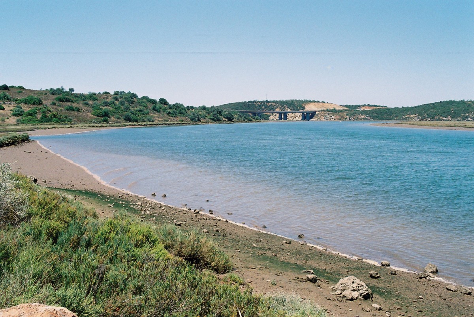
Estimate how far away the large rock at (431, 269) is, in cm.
817.2
